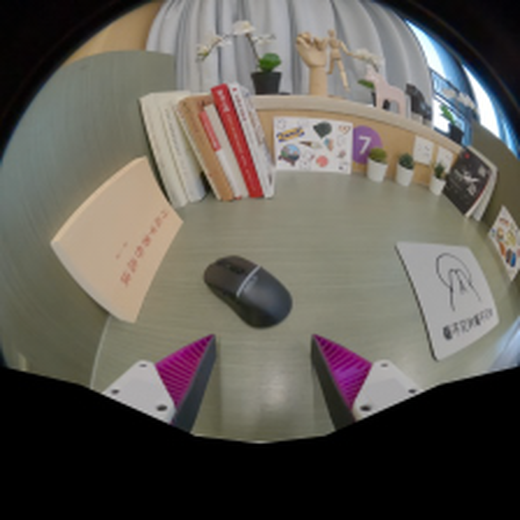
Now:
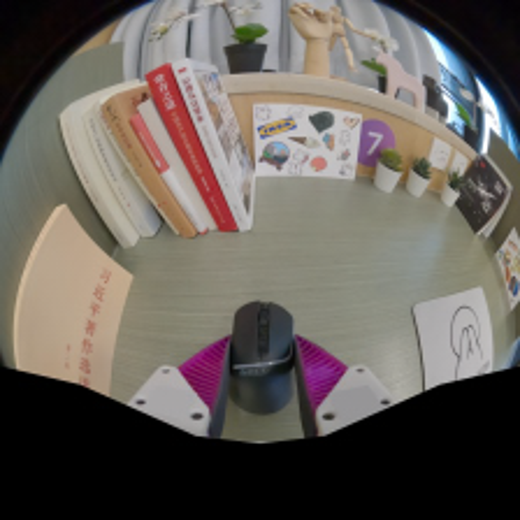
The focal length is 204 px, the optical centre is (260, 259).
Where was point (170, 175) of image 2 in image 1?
[221, 153]
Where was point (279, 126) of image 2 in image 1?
[292, 133]
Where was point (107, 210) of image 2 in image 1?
[169, 175]
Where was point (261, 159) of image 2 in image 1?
[279, 157]
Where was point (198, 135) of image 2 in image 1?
[242, 129]
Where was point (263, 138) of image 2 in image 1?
[281, 141]
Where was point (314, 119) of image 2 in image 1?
[317, 128]
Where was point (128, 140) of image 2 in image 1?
[196, 127]
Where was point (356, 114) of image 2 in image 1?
[348, 123]
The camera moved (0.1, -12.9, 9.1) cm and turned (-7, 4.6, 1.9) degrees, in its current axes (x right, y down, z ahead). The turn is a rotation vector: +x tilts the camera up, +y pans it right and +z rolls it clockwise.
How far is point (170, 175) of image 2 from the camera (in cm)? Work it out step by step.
Same point in image 1: (221, 153)
Lens distortion: too large to triangulate
Depth ≈ 20.2 cm
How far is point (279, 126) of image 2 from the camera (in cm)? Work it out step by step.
Same point in image 1: (292, 133)
Lens distortion: too large to triangulate
Depth ≈ 30.3 cm
